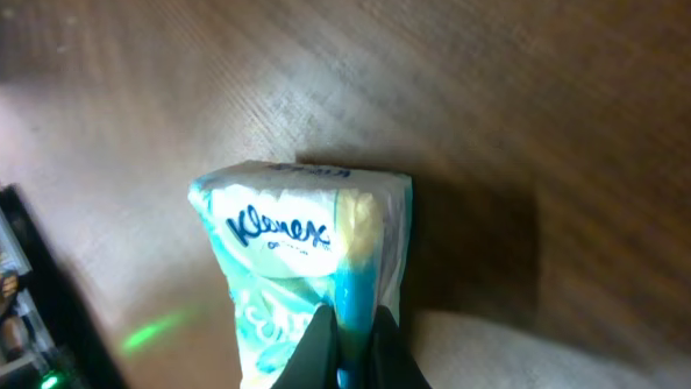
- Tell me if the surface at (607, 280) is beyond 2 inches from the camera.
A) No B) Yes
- B
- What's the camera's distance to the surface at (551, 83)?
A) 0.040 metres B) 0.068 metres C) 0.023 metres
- B
